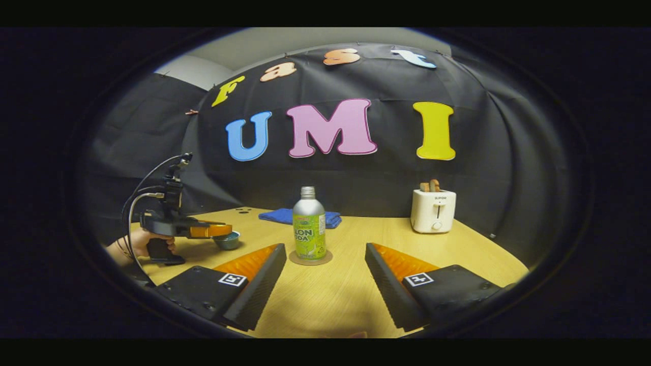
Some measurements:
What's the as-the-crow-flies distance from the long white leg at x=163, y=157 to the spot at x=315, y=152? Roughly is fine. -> I can't find the long white leg in this picture.
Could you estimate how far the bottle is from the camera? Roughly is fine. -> Close to 28 centimeters.
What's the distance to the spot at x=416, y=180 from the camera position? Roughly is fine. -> 53 centimeters, roughly.
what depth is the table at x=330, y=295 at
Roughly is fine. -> Its depth is about 19 centimeters.
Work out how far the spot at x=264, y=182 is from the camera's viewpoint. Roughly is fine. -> 74 centimeters from the camera.
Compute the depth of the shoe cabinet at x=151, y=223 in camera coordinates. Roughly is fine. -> This photo doesn't show any shoe cabinet.
